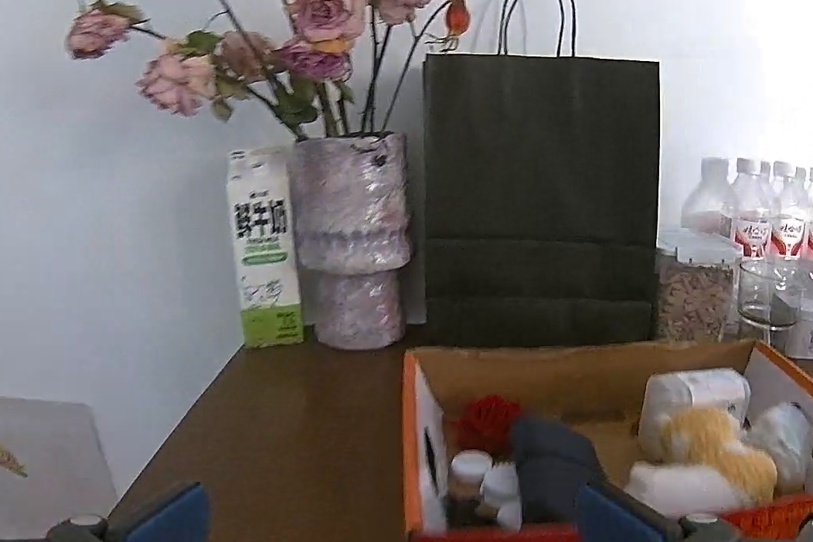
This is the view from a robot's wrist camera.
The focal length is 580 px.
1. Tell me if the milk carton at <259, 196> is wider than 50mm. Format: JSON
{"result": true}
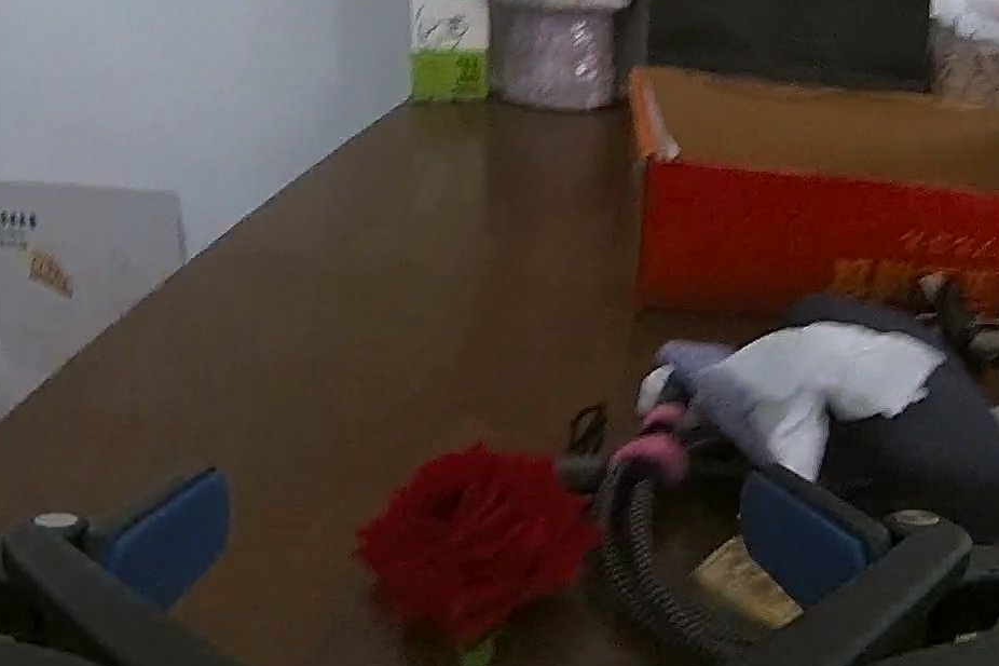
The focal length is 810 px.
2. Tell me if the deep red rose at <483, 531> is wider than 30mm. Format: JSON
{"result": true}
